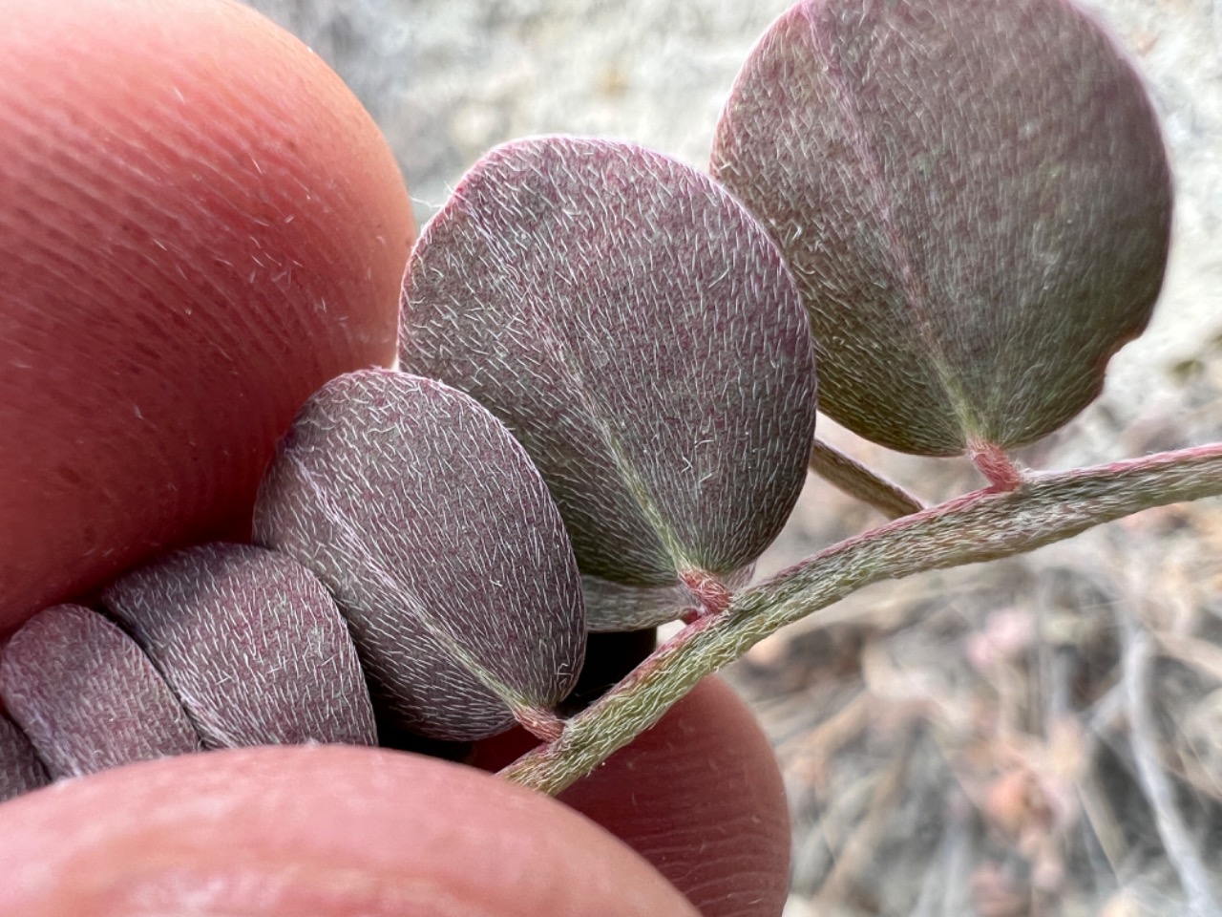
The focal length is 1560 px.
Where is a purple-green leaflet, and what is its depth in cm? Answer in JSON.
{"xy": [623, 357], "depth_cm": 3.8}
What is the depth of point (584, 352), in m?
0.039
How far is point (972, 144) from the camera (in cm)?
3.7
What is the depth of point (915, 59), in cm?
3.7
